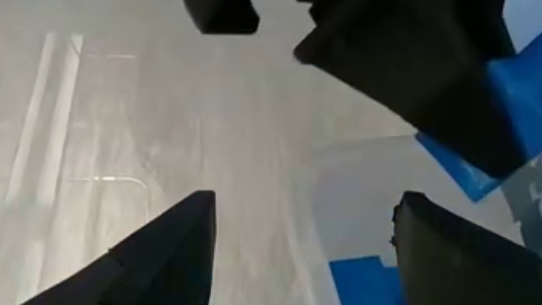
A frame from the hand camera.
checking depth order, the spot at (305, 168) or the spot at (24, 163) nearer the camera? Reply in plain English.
The closer one is the spot at (305, 168).

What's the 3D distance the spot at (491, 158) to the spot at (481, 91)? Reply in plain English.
Close to 0.023 meters.

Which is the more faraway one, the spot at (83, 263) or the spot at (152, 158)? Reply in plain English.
The more distant is the spot at (152, 158).

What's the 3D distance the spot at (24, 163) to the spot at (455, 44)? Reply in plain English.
It's about 0.332 meters.

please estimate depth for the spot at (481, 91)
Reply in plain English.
Estimated at 0.154 meters.

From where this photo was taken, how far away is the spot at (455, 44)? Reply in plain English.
Roughly 0.154 meters from the viewpoint.

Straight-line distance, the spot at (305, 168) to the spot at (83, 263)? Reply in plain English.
Roughly 0.193 meters.

